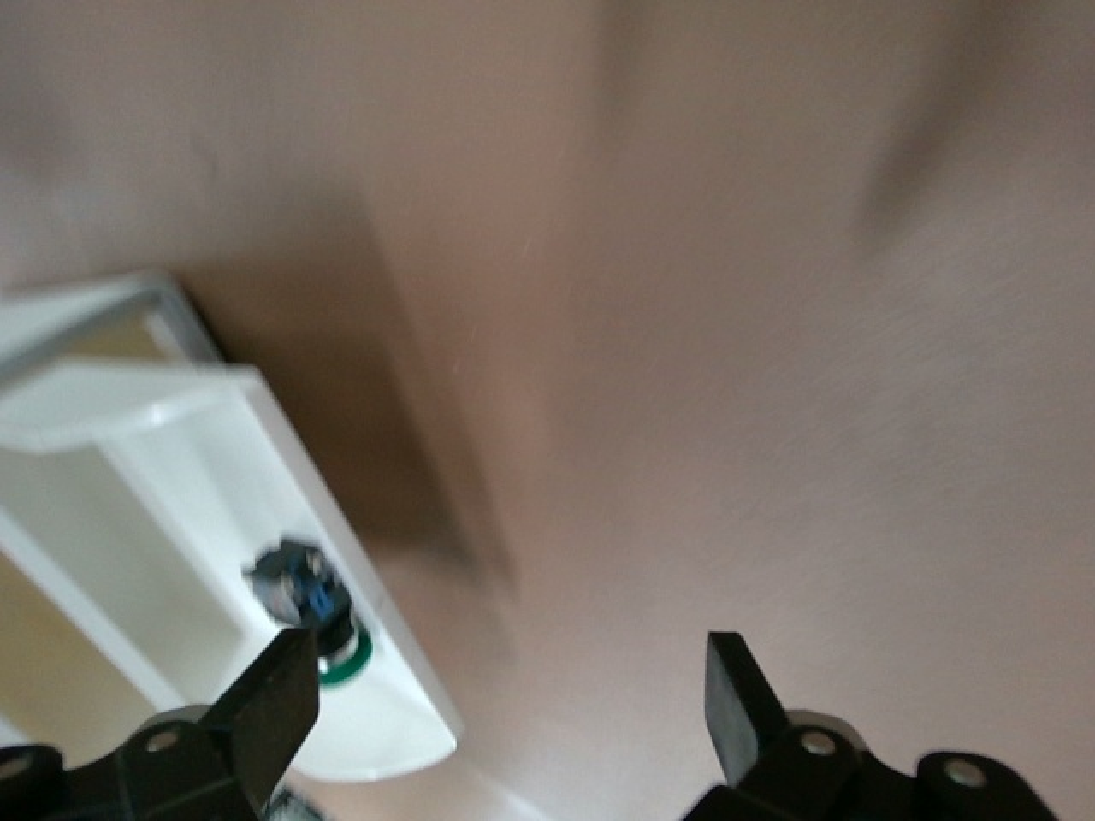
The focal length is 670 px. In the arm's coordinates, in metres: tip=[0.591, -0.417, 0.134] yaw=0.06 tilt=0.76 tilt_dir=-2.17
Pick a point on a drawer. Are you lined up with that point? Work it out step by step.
Drawer: at (170, 498)
Where the gripper would land, going straight down: (703, 383)
Gap right in the image ≈ -0.330 m
Gap up in the image ≈ -0.164 m
Image right, in the arm's axes = (cos(yaw), sin(yaw)) = (cos(0.06), sin(0.06)) = (0.998, 0.060)
Image up, in the arm's axes = (-sin(yaw), cos(yaw)) = (-0.060, 0.998)
Move = gap right × image right + gap up × image up = -0.330 × (0.998, 0.060) + (-0.164) × (-0.060, 0.998) = (-0.320, -0.183) m
Target = tip + move = (0.591, -0.417) + (-0.320, -0.183) = (0.271, -0.600) m
Length of the move = √((-0.320)² + (-0.183)²) = 0.369 m
Lined up (within 0.02 m)? 0.369 ≥ 0.02, so no
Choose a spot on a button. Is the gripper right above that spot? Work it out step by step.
Button: at (312, 601)
Where the gripper would land, going straight down: (703, 383)
Gap right in the image ≈ -0.160 m
Gap up in the image ≈ -0.134 m
Image right, in the arm's axes = (cos(yaw), sin(yaw)) = (cos(0.06), sin(0.06)) = (0.998, 0.060)
Image up, in the arm's axes = (-sin(yaw), cos(yaw)) = (-0.060, 0.998)
Move = gap right × image right + gap up × image up = -0.160 × (0.998, 0.060) + (-0.134) × (-0.060, 0.998) = (-0.152, -0.143) m
Target = tip + move = (0.591, -0.417) + (-0.152, -0.143) = (0.439, -0.560) m
Length of the move = √((-0.152)² + (-0.143)²) = 0.209 m
Lined up (within 0.02 m)? 0.209 ≥ 0.02, so no
